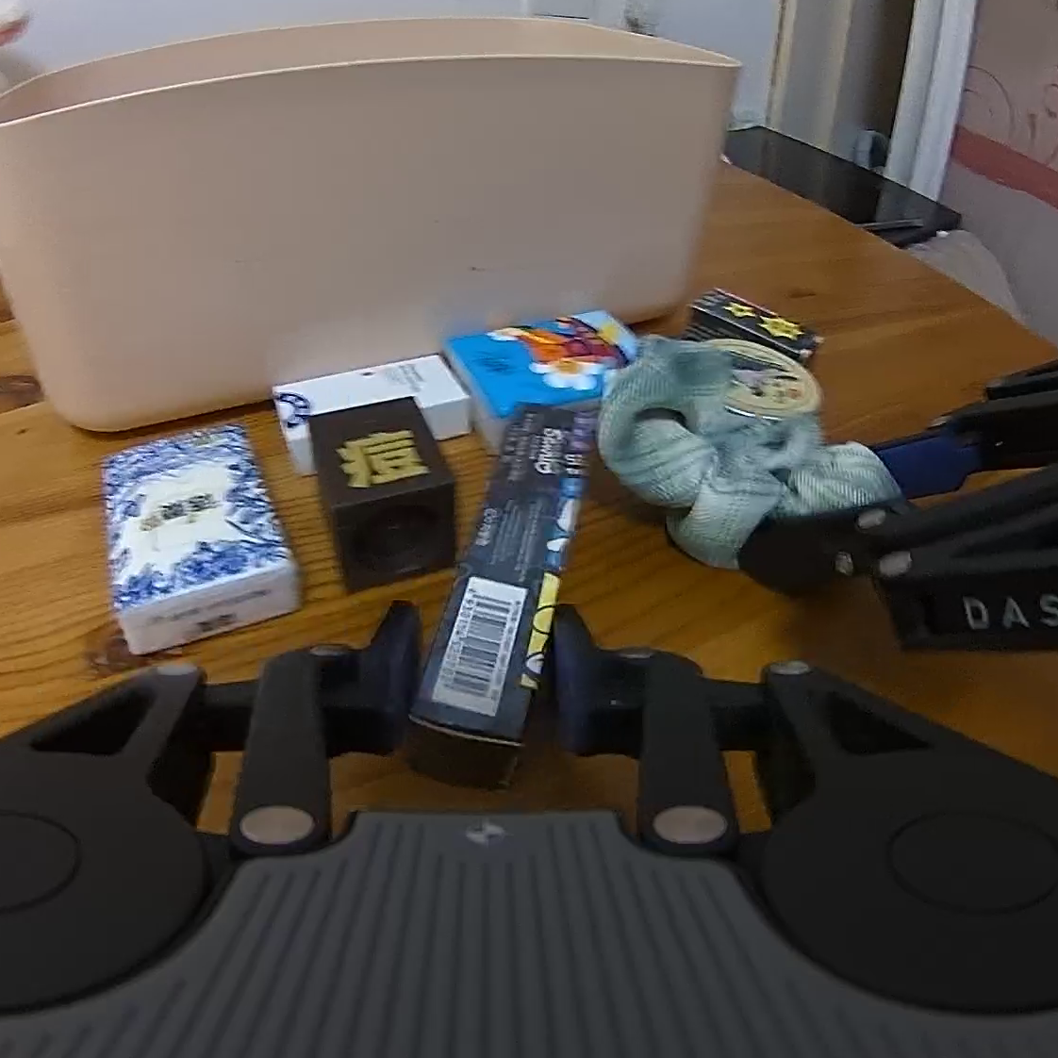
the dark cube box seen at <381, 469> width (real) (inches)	1.3
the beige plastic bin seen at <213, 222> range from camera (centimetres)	18.5
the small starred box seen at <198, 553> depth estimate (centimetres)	16.0
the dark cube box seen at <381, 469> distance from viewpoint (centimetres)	17.3
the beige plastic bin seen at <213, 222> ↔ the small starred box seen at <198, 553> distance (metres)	0.095
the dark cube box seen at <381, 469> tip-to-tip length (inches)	1.9
